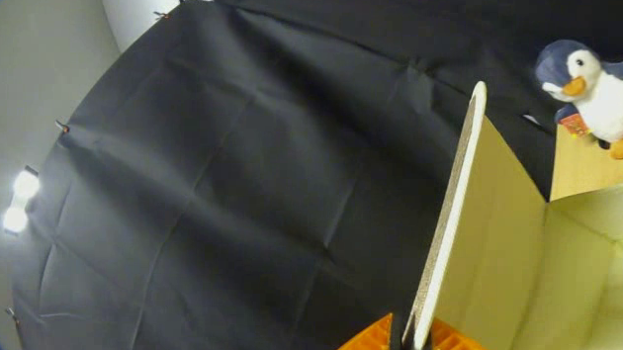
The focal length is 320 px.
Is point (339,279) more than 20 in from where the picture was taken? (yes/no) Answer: Yes.
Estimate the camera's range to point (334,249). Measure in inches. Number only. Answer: 30.8
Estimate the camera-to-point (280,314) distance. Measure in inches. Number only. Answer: 29.1
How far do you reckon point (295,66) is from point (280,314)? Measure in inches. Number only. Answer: 30.3
